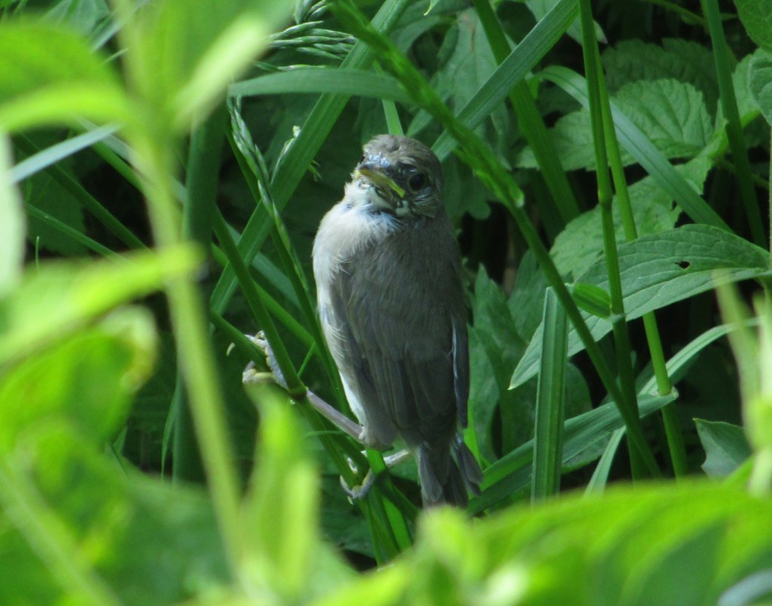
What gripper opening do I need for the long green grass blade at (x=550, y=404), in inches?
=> 0.3 inches
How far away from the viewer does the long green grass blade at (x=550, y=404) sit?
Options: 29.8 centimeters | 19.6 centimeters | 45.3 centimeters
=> 45.3 centimeters
